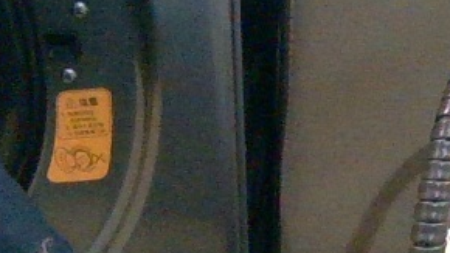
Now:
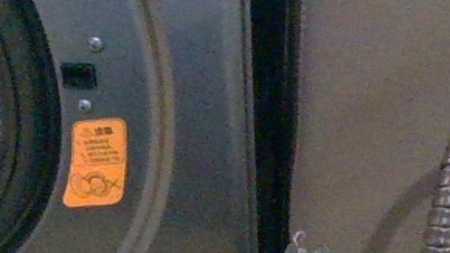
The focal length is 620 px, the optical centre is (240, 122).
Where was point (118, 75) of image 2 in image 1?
[103, 43]
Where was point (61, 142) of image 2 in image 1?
[45, 113]
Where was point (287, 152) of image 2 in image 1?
[278, 126]
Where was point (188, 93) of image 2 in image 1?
[176, 61]
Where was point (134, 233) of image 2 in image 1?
[120, 209]
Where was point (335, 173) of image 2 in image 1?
[328, 147]
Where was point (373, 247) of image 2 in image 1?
[366, 225]
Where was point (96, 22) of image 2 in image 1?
out of view
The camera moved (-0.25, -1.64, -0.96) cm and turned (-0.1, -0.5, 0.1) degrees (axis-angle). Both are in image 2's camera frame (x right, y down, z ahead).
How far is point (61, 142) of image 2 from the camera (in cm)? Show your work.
Same point in image 1: (45, 113)
Lens distortion: small
Corrected for the turn = (45, 113) rotated by (0.1, 0.5, -0.1) degrees = (51, 112)
Disparity in y = 112 − 142 = -30 px
Pixels from centre = 112 − 122 = -10 px
Depth = (focal length × move down − pixels from centre × move ahead) / disparity = (620 × (-1.64) − (-10) × (-0.96)) / (-30) = (-1016.8 − 9.6) / (-30) = -1026.4 / (-30) = 34.2 cm
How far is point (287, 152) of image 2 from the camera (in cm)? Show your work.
Same point in image 1: (278, 126)
Lens distortion: small
Corrected for the turn = (278, 126) rotated by (0.1, 0.5, -0.1) degrees = (283, 125)
Disparity in y = 125 − 152 = -27 px
Pixels from centre = 125 − 122 = 3 px
Depth = (focal length × move down − pixels from centre × move ahead) / disparity = (620 × (-1.64) − 3 × (-0.96)) / (-27) = (-1016.8 − (-2.88)) / (-27) = -1013.92 / (-27) = 37.6 cm
